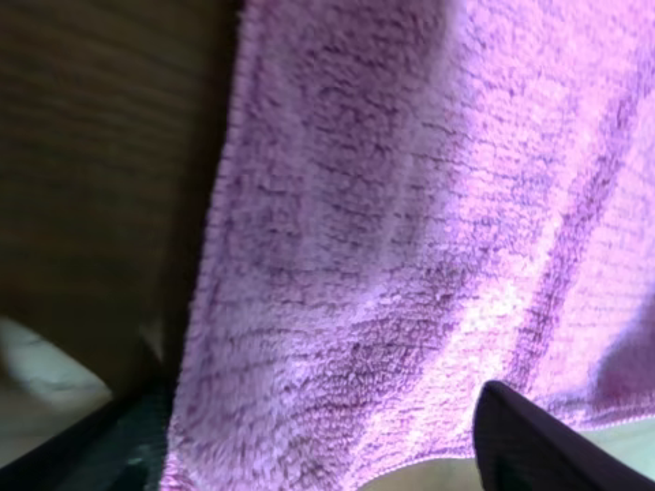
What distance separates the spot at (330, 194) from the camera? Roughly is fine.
10 cm
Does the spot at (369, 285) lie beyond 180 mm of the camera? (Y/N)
N
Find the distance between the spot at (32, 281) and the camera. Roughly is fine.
7 cm
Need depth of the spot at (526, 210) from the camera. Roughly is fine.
14 cm
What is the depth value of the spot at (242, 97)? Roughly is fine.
8 cm
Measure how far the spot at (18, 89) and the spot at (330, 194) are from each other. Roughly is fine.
6 cm
